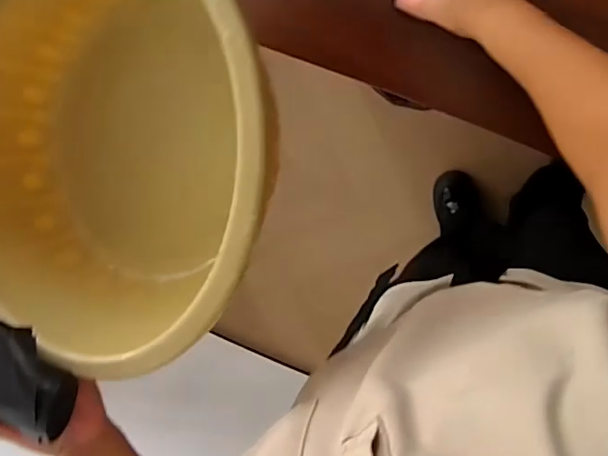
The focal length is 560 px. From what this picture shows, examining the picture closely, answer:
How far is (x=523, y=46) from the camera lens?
0.41 metres

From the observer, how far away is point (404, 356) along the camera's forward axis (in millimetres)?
312

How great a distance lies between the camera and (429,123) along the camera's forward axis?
53.50 inches

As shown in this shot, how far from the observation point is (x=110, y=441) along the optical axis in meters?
0.43

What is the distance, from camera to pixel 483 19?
447 millimetres

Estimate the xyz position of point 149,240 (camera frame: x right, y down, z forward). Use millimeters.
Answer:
(-153, 15, 539)

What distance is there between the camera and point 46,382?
13.97 inches

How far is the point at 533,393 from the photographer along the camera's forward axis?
22.3cm

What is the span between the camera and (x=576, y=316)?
25.9 centimetres

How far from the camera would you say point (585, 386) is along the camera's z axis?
0.21 m

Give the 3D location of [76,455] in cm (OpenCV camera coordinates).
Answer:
(-19.1, 19.2, 41.1)
